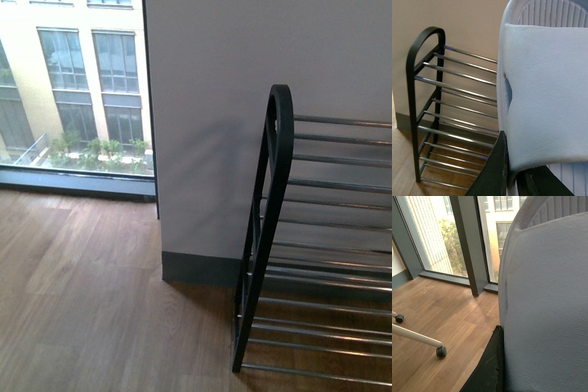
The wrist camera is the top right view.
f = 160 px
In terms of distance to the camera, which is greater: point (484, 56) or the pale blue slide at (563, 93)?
point (484, 56)
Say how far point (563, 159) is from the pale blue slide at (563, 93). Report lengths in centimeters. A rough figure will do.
3 cm
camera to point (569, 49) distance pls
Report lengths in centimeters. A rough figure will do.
9 cm
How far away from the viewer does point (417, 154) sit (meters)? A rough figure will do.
0.52 m
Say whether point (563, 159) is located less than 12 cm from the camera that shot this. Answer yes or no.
yes
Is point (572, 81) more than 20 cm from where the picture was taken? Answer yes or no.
no
